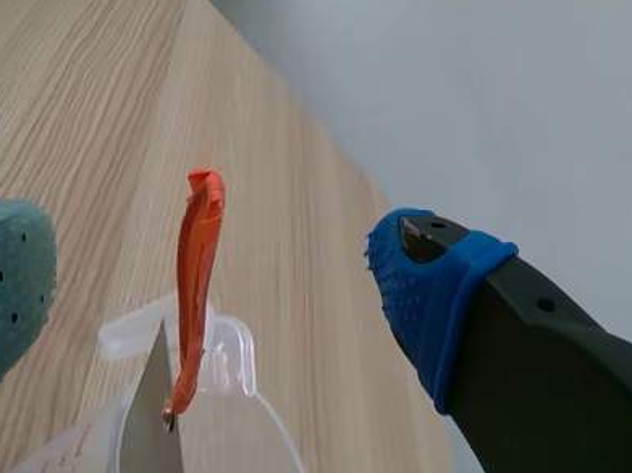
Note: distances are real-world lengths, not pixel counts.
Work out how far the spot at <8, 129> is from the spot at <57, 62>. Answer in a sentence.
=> The real-world distance between the spot at <8, 129> and the spot at <57, 62> is approximately 8.3 centimetres.
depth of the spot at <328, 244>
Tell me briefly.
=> The spot at <328, 244> sits 60.0 centimetres from the camera.
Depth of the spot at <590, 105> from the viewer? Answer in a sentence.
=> The distance from the camera to the spot at <590, 105> comes out to 94.9 centimetres.
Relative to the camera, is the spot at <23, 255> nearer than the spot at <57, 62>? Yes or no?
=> Yes.
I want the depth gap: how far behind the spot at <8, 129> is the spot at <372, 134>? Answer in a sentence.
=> With the spot at <8, 129> set to zero depth, the spot at <372, 134> sits at 77.3 centimetres.
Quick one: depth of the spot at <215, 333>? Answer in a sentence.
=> Measured from the camera, the spot at <215, 333> is 25.1 centimetres away.
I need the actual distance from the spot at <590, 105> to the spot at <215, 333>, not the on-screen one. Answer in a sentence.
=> Going straight from the spot at <590, 105> to the spot at <215, 333> covers 85.9 centimetres.
